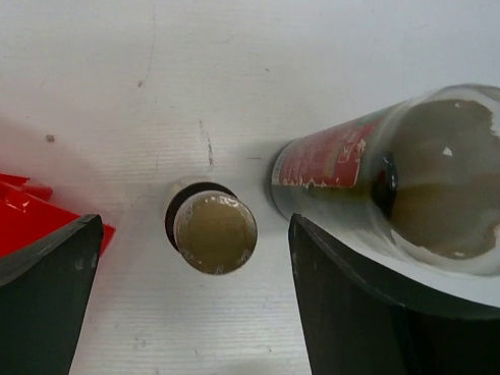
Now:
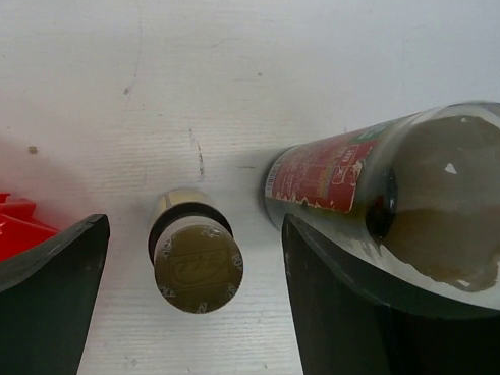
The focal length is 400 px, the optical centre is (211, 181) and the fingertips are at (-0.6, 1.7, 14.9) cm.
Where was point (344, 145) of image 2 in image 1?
[349, 128]
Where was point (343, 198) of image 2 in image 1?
[348, 174]
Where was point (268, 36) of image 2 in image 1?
[275, 33]
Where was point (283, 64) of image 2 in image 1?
[290, 60]
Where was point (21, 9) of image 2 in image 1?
[41, 5]
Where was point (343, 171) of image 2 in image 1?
[348, 150]
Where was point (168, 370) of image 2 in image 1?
[176, 352]
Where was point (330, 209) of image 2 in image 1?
[336, 186]
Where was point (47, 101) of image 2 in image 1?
[64, 92]
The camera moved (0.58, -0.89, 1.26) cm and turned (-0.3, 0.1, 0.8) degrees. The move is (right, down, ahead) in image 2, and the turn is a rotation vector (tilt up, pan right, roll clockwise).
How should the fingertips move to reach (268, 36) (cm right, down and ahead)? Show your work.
In image 1: (275, 33)
Lens distortion: small
Without the rotation = (275, 33) rotated by (0.3, -0.1, -0.8) degrees = (272, 30)
Shift in y = 30 - 36 = -6 px, too small to triangulate
Depth ≈ 28.0 cm
Right of the camera = (x - centre x) × depth / focal length = (268 - 211) × 28.0 / 400 = 4.0 cm
Down from the camera = (y - centre y) × depth / focal length = (36 - 181) × 28.0 / 400 = -10.2 cm
Offset = (right, down, depth) - fingertips = (4.0, -10.2, 28.0) - (-0.6, 1.7, 14.9) = (4.6, -11.9, 13.1) cm
Would the fingertips close on that exact spot? no
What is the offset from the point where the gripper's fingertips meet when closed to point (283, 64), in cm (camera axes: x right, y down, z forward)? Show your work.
In image 1: (290, 60)
Lens distortion: small
Without the rotation = (290, 60) rotated by (0.3, -0.1, -0.8) degrees = (288, 57)
Shift in y = 57 - 64 = -7 px, too small to triangulate
Depth ≈ 28.1 cm
Right of the camera = (x - centre x) × depth / focal length = (283 - 211) × 28.1 / 400 = 5.1 cm
Down from the camera = (y - centre y) × depth / focal length = (64 - 181) × 28.1 / 400 = -8.2 cm
Offset = (right, down, depth) - fingertips = (5.1, -8.2, 28.1) - (-0.6, 1.7, 14.9) = (5.7, -9.9, 13.2) cm
Would the fingertips close on that exact spot? no
